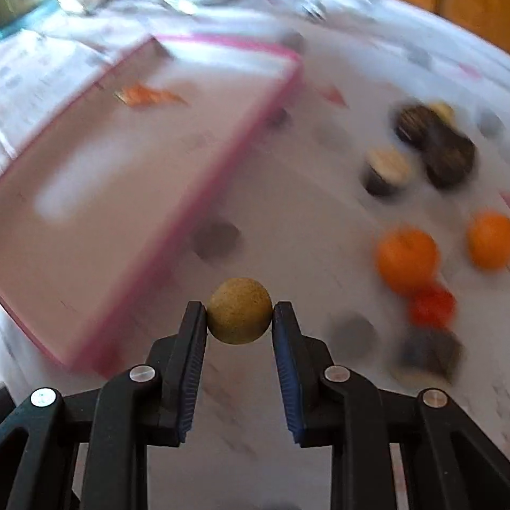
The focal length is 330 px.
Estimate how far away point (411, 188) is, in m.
0.22
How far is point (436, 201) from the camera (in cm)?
21.5
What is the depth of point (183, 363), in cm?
8.3
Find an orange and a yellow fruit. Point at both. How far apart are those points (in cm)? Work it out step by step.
Orange: pixel (407, 252), depth ≈ 16.7 cm
Yellow fruit: pixel (240, 304), depth ≈ 11.1 cm
Difference across the image ≈ 9.4 cm
Depth difference = 16.7 - 11.1 = 5.6 cm
Distance = sqrt(difference across the image^2 + depth difference^2) = sqrt(9.4^2 + 5.6^2) = 10.9 cm
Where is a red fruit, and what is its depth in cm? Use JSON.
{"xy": [433, 304], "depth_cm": 15.8}
